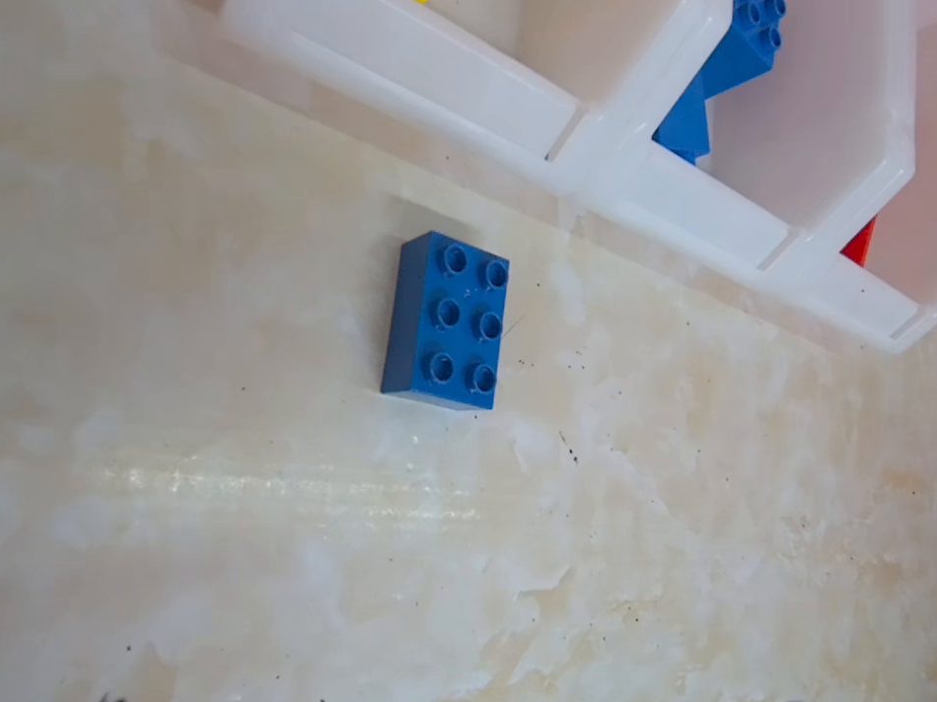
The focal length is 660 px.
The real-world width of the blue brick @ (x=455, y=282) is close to 36 mm.
